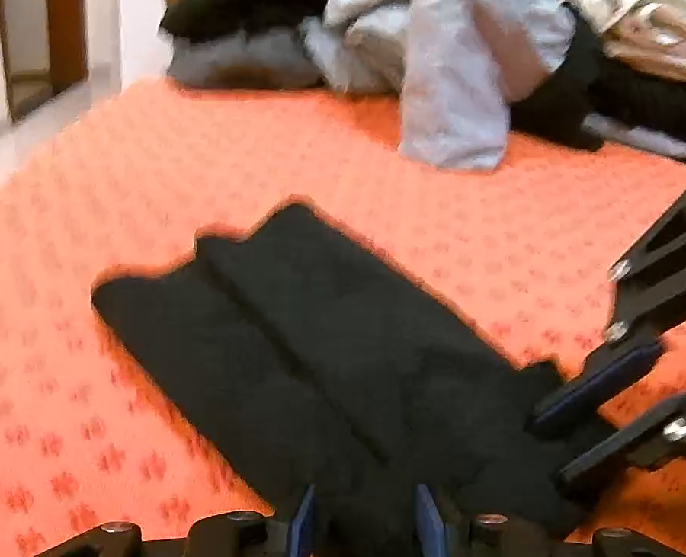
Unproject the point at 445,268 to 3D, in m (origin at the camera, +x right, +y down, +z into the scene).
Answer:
(0.059, -0.006, 0.326)

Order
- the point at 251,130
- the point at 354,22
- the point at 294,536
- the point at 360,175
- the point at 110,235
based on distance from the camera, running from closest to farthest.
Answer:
the point at 294,536 < the point at 110,235 < the point at 360,175 < the point at 251,130 < the point at 354,22

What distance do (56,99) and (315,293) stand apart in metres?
3.79

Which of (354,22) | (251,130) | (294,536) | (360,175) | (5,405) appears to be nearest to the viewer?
(294,536)

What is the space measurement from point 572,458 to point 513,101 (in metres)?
0.43

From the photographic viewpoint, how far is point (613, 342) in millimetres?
190

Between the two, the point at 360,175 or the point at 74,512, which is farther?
the point at 360,175

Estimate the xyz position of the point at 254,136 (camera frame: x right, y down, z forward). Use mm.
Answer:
(-75, -120, 464)

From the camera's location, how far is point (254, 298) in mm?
243

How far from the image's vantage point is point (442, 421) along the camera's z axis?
0.20m

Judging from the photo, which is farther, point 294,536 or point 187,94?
point 187,94

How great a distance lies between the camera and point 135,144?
1.437 ft

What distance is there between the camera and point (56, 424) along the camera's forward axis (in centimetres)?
20.2

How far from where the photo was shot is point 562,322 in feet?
0.96

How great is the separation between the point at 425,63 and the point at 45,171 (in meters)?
0.31

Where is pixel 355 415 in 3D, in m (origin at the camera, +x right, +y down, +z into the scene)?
(0.004, 0.050, 0.205)

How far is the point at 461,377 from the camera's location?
0.743 feet

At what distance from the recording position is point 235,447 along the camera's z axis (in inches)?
7.68

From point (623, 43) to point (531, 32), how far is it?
0.16 m

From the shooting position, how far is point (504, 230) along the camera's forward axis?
0.37 meters

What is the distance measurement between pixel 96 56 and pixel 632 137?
3940mm

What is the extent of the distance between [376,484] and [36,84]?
429.5 centimetres

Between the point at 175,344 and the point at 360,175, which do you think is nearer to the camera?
the point at 175,344
